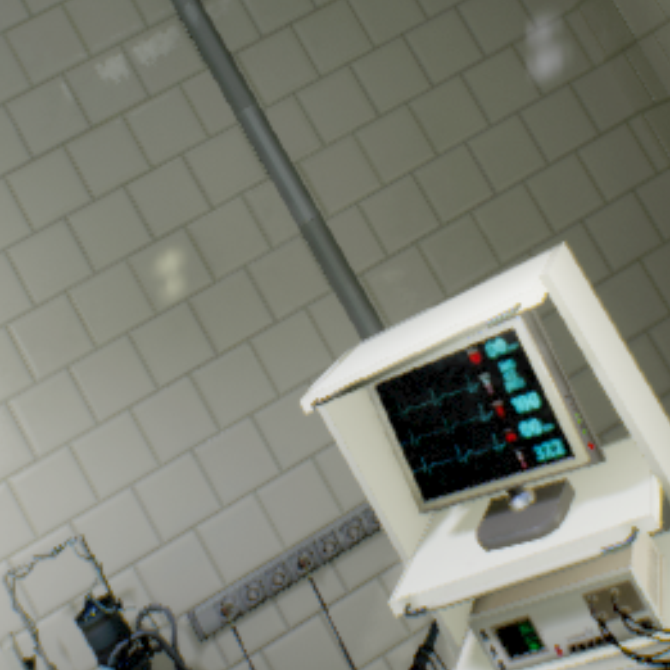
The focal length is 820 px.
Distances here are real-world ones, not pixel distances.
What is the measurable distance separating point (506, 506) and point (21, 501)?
6.76 ft

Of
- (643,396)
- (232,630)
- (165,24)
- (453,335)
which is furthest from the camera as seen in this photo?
(232,630)

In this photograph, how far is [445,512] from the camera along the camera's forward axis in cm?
204

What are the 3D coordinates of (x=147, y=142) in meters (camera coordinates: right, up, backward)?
(-0.73, 0.76, -3.10)

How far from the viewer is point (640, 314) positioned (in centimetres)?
330

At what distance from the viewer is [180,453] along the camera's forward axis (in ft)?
10.5

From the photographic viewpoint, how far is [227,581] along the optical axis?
325cm

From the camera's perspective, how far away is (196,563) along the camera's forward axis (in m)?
3.24

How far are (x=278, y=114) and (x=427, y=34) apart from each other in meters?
0.69

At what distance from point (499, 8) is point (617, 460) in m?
2.10

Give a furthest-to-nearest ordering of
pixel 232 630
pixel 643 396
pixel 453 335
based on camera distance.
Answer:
pixel 232 630, pixel 643 396, pixel 453 335

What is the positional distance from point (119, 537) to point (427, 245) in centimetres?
158

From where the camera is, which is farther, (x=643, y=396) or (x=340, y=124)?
(x=340, y=124)

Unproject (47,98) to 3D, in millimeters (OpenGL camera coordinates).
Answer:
(-1113, 921, -3053)

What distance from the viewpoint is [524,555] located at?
5.32 feet

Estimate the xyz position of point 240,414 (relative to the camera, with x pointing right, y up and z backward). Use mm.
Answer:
(-359, -269, -3209)

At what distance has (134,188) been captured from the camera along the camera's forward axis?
10.2 ft

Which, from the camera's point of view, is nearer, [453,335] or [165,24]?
[453,335]

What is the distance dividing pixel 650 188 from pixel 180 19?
78.7 inches

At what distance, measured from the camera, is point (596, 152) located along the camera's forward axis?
3238mm

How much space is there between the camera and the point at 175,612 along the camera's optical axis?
3249 mm

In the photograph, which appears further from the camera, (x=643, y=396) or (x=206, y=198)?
(x=206, y=198)

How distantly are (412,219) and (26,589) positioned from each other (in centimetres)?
196
